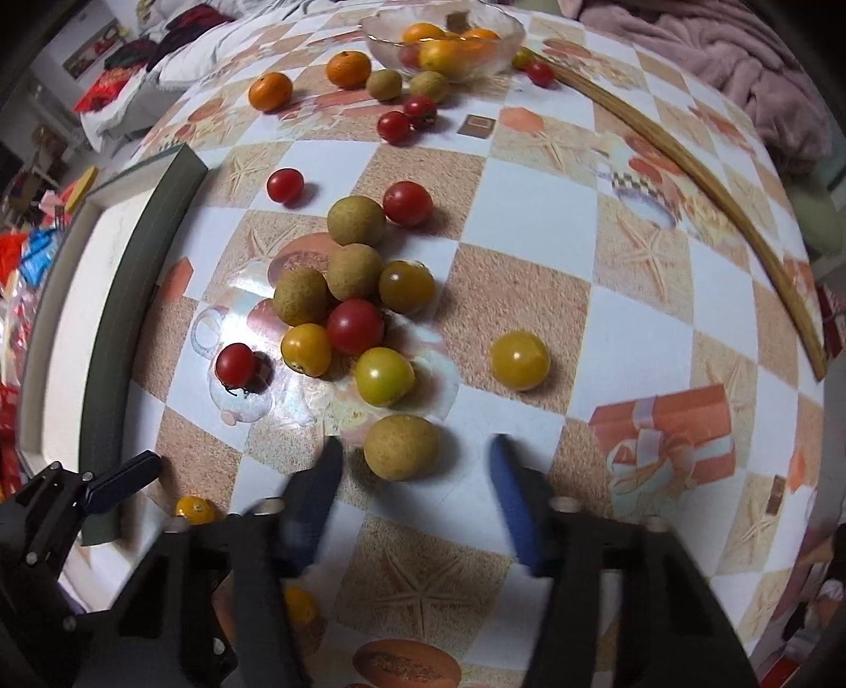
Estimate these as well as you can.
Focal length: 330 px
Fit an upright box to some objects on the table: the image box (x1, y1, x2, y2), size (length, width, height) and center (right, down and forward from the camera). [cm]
yellow cherry tomato: [490, 331, 551, 391]; [2.2, 2.0, 1.9]; [3.6, 0.8, 12.1] cm
yellow cherry tomato: [281, 323, 332, 377]; [2.0, 1.9, 1.9]; [-4.6, 0.4, 13.0] cm
brown round fruit: [326, 243, 384, 301]; [2.2, 2.1, 2.2]; [-2.7, -2.8, 13.5] cm
brown round fruit: [273, 265, 329, 327]; [2.5, 2.3, 2.0]; [-5.1, -1.9, 13.6] cm
brown round fruit: [327, 195, 387, 246]; [2.5, 2.0, 2.5]; [-2.9, -5.3, 14.0] cm
red cherry tomato: [215, 343, 256, 389]; [1.9, 1.9, 1.6]; [-8.4, 1.1, 13.2] cm
red cherry tomato: [382, 181, 434, 227]; [2.1, 1.6, 2.1]; [-0.6, -6.2, 14.2] cm

